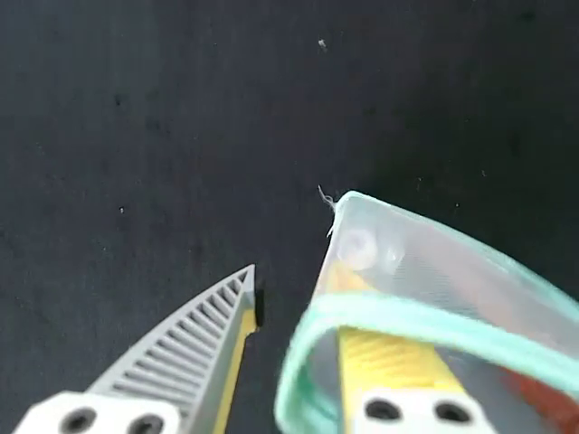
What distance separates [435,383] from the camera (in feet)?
0.244

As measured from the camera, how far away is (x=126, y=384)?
8.4cm

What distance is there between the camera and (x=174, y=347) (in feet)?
0.297

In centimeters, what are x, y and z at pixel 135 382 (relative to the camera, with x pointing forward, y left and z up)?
(8.4, 3.2, -3.4)

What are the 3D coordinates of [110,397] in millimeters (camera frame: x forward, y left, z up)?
(80, 35, -35)

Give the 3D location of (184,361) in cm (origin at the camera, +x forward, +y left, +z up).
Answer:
(8.8, 2.3, -3.1)

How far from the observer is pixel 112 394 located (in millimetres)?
82

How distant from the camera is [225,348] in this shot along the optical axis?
9.5cm

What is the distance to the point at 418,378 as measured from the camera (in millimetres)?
76

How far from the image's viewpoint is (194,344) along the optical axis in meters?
0.092

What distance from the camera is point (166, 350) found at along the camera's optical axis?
9.0 centimetres

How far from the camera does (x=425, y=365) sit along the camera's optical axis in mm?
80
